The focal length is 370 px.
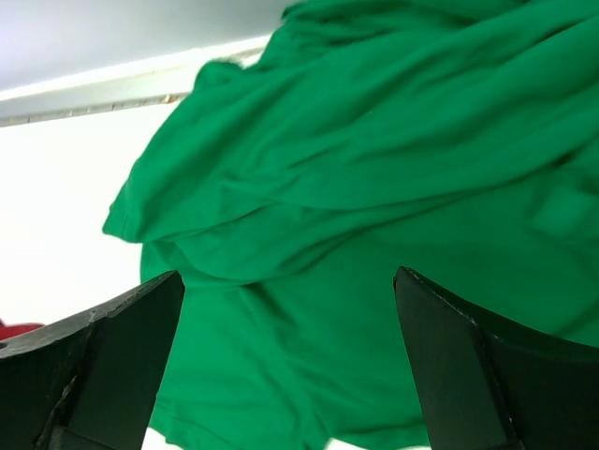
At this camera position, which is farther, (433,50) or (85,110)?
(85,110)

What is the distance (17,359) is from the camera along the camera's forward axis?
6.4 cm

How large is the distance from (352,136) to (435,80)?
51 mm

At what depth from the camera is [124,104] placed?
32.3 centimetres

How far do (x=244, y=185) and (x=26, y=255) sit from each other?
1.065 feet

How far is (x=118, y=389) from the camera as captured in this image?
0.318ft

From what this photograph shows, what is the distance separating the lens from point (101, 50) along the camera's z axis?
28.5cm

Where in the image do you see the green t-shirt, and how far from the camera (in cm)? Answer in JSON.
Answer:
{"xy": [374, 141], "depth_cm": 20.3}

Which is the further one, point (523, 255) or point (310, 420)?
point (310, 420)

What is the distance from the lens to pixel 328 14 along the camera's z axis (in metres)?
0.209

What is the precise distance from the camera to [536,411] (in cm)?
6.0

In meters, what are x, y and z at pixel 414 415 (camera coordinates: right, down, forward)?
(0.063, 0.105, 0.204)

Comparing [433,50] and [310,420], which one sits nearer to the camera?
[433,50]

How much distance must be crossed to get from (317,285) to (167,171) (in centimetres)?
12.0

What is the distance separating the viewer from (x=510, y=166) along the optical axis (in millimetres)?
170

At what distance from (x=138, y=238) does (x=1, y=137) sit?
310mm

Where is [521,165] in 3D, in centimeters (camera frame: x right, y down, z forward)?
(10.0, -2.8, 16.7)

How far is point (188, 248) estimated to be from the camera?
26.1 cm
